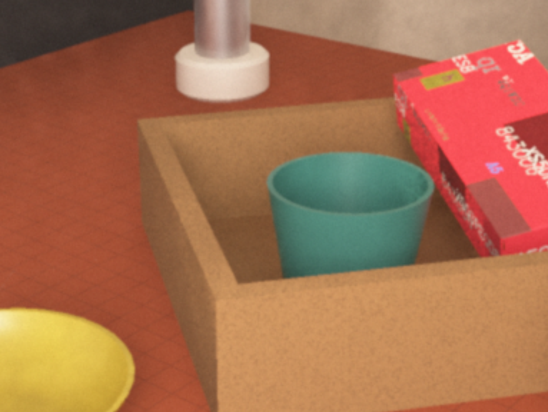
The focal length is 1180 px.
Input: Please report the distance between the lens and the spot at pixel (172, 179). Answer in m. Digits only.
Output: 0.688
Input: What is the Euclidean distance between the cup at (348, 192) and the box at (518, 156) (m)? Digits only.
Output: 0.098
Input: Checking: how far is the cup at (348, 192) from my camera right now (m)? Digits only.
Output: 0.692
